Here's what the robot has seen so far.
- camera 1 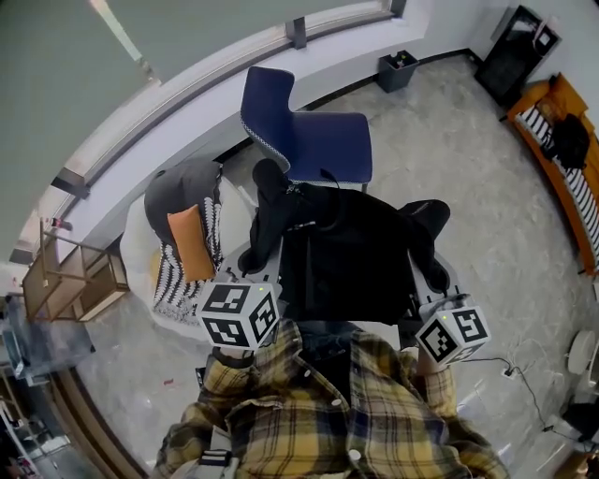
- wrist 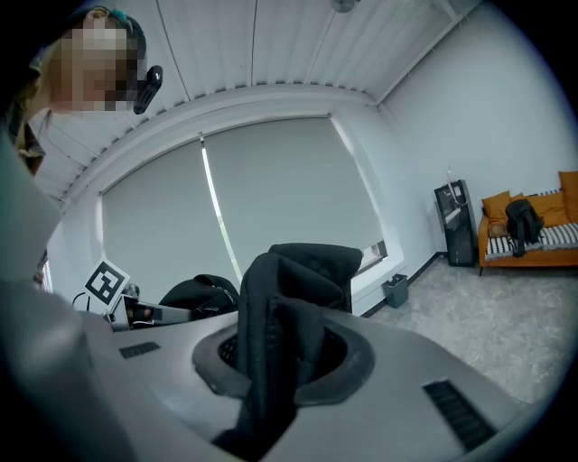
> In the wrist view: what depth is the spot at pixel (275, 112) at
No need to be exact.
1.2 m
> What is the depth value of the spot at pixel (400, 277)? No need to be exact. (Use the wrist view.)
1.2 m
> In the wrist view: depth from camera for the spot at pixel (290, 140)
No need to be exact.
1.3 m
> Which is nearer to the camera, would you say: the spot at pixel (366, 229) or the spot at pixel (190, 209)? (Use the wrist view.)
The spot at pixel (190, 209)
